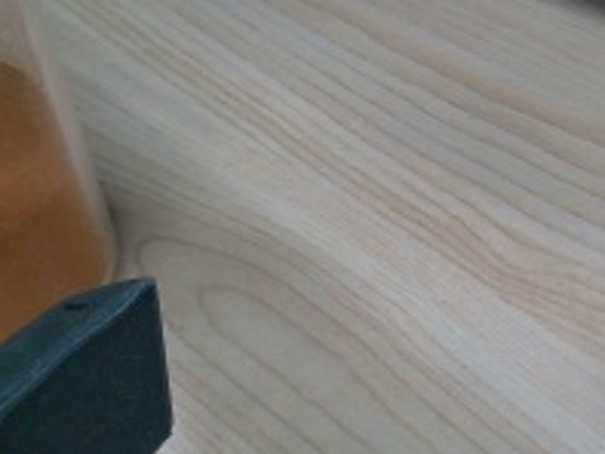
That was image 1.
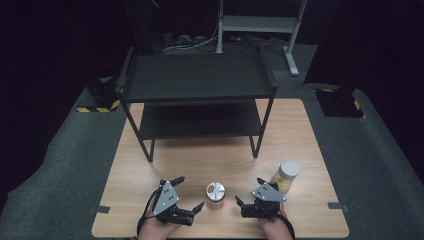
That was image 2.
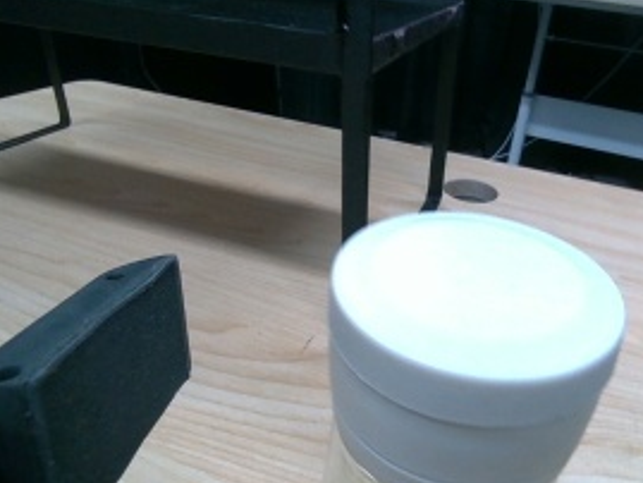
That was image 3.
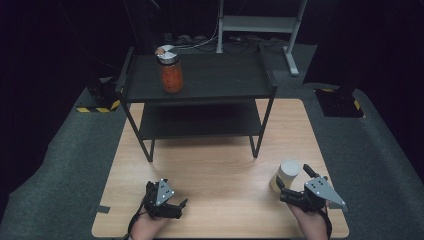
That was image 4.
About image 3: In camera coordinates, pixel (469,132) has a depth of 161.8 centimeters.
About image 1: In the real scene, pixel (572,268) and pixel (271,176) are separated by 9.9 centimeters, point to point.
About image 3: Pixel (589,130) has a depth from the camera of 131.8 centimeters.
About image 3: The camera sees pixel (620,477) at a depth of 20.4 centimeters.
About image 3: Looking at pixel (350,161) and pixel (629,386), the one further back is pixel (629,386).
